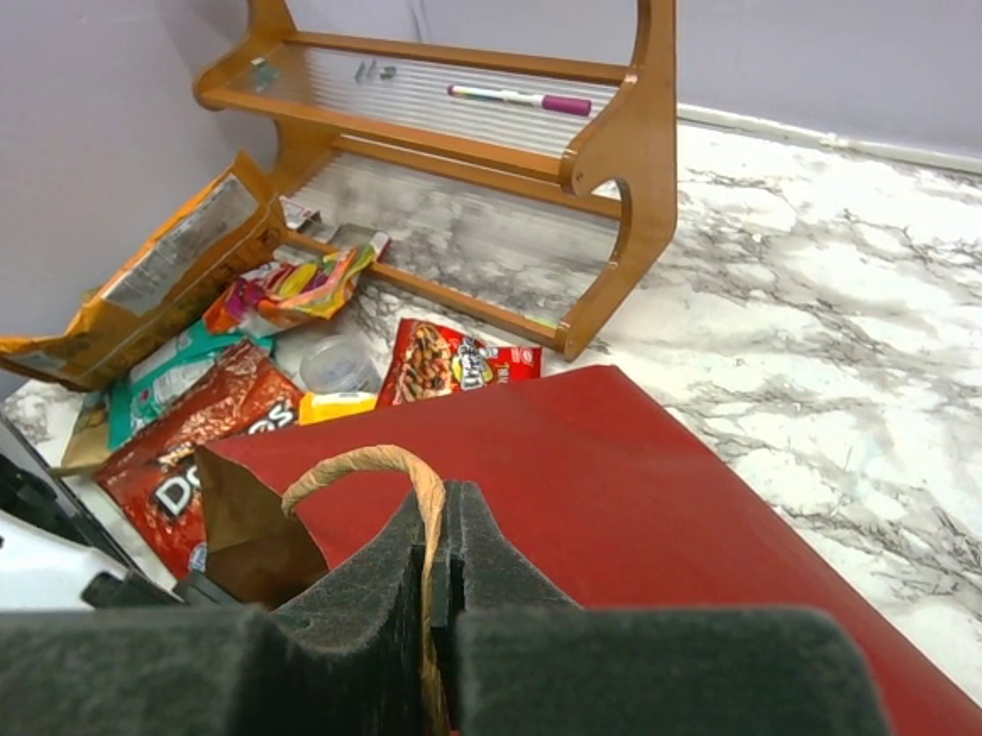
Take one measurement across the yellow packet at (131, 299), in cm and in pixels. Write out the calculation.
Physical span ≈ 27.4 cm
Opposite edges: (26, 375), (278, 195)
Span in pixels = √((278 − 26)² + (375 − 195)²) = 310 px
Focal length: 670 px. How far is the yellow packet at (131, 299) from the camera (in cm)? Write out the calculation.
Depth = focal length × physical span ÷ span in pixels = 670 × 27.4 ÷ 310 = 59.2 cm
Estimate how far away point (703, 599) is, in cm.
24.7
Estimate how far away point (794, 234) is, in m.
0.595
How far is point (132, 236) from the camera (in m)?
0.799
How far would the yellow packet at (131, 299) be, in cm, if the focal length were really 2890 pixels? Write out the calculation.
Depth = focal length × physical span ÷ span in pixels = 2890 × 27.4 ÷ 310 = 255.4 cm
